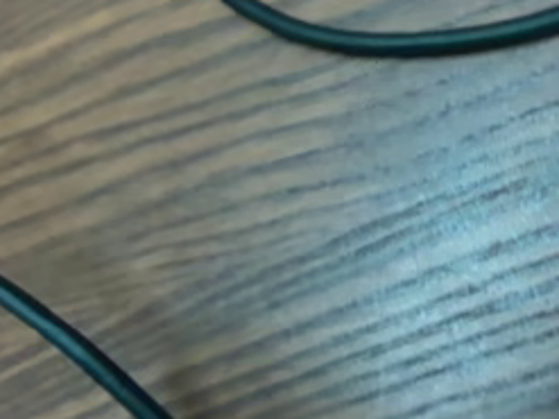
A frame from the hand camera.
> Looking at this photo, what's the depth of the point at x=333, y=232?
5.9 inches.
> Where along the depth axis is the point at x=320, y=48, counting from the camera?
6.2 inches.
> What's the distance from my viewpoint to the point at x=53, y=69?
7.1 inches.
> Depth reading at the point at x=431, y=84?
5.8 inches.
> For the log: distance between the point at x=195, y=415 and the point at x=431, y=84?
3.3 inches.
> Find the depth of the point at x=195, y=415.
6.1 inches.
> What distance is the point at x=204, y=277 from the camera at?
6.2 inches.
